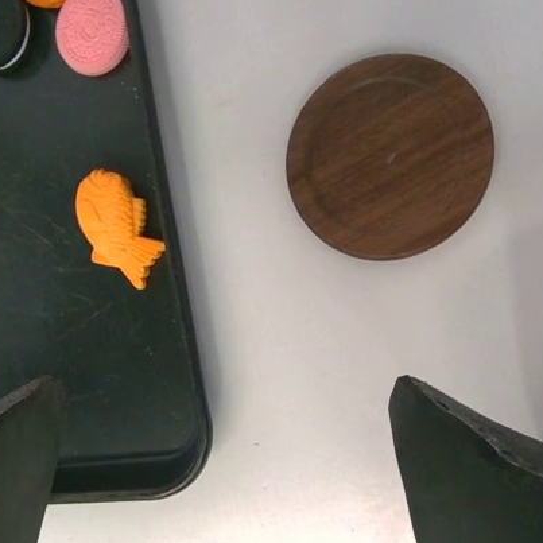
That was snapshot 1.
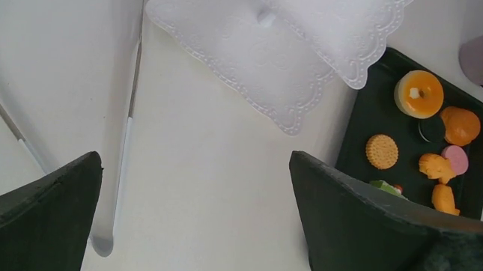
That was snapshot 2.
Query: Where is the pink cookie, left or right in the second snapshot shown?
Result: Right
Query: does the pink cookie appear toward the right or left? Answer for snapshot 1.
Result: Left
